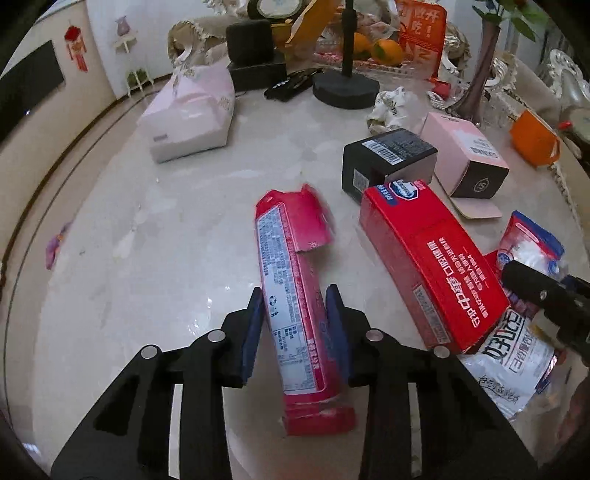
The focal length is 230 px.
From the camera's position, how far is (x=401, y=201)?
0.117 metres

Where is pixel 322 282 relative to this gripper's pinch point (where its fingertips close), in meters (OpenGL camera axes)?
(0.017, 0.010, -0.002)

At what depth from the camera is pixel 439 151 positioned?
16.2 centimetres

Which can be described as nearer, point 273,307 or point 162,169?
point 273,307

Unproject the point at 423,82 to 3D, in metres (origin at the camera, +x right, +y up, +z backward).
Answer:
(0.265, 0.326, -0.326)

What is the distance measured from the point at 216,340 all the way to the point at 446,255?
113 millimetres

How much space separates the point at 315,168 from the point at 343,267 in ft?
0.307

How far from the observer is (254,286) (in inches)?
5.21

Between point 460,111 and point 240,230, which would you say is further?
point 460,111

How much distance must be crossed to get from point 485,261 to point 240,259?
0.149 meters

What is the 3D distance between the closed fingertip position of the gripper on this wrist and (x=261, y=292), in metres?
0.025

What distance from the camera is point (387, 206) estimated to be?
11.6 centimetres

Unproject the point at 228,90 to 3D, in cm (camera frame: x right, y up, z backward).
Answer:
(-8.1, 18.3, -22.5)

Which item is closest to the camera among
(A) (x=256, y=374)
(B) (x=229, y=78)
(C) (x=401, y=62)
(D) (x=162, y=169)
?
(A) (x=256, y=374)

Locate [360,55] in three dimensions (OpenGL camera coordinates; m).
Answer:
(0.137, 0.382, -0.339)

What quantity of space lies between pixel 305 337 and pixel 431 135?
0.656 ft

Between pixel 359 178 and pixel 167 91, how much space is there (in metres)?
0.207

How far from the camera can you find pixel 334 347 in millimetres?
86

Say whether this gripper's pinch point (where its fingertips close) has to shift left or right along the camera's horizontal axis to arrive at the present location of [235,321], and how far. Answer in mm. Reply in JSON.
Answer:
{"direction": "left", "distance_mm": 25}

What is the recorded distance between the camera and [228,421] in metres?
0.089

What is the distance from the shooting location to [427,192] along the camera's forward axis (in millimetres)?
121

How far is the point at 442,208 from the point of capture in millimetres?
114

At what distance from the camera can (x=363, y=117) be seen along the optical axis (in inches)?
9.41

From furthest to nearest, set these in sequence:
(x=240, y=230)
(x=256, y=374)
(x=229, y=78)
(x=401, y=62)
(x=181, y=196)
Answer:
(x=401, y=62)
(x=229, y=78)
(x=181, y=196)
(x=240, y=230)
(x=256, y=374)

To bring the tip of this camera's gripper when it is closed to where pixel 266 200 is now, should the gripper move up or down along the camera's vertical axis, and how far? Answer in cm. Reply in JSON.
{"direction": "up", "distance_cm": 5.9}

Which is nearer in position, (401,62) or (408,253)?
(408,253)

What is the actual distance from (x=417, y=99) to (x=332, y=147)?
0.104 m
